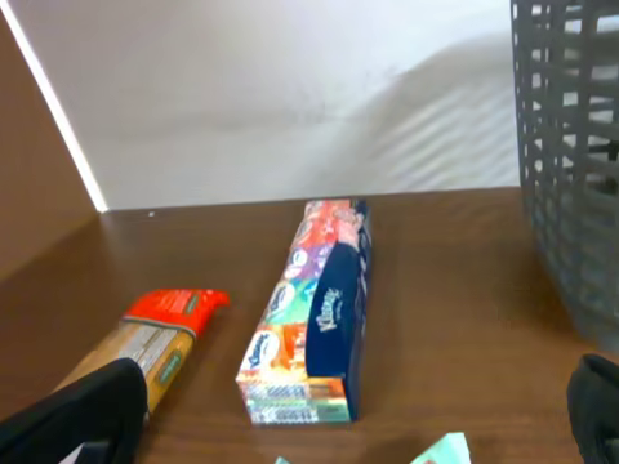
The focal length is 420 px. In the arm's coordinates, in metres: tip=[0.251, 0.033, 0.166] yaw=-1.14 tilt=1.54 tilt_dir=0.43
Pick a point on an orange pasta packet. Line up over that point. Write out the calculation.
Orange pasta packet: pixel (147, 342)
Spot straight below the gripper: below the picture
Error right in the picture ≈ -0.195 m
Error up in the picture ≈ 0.191 m
Picture right, in the arm's axes = (cos(yaw), sin(yaw)) = (cos(-1.14), sin(-1.14)) = (0.418, -0.909)
Picture up, in the arm's axes = (-sin(yaw), cos(yaw)) = (0.909, 0.418)
Move = error right * picture right + error up * picture up = -0.195 * (0.418, -0.909) + 0.191 * (0.909, 0.418) = (0.092, 0.257) m
Goal = tip + move = (0.251, 0.033) + (0.092, 0.257) = (0.343, 0.290) m
Distance to move = sqrt(0.092^2 + 0.257^2) = 0.273 m
Lined up to begin with (within 0.02 m)? 0.273 >= 0.02, so no
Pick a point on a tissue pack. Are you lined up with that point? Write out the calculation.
Tissue pack: pixel (315, 316)
Spot straight below the gripper: below the picture
Error right in the picture ≈ -0.050 m
Error up in the picture ≈ 0.175 m
Picture right, in the arm's axes = (cos(yaw), sin(yaw)) = (cos(-1.14), sin(-1.14)) = (0.418, -0.909)
Picture up, in the arm's axes = (-sin(yaw), cos(yaw)) = (0.909, 0.418)
Move = error right * picture right + error up * picture up = -0.050 * (0.418, -0.909) + 0.175 * (0.909, 0.418) = (0.138, 0.119) m
Goal = tip + move = (0.251, 0.033) + (0.138, 0.119) = (0.389, 0.152) m
Distance to move = sqrt(0.138^2 + 0.119^2) = 0.182 m
Lined up (within 0.02 m)? 0.182 >= 0.02, so no
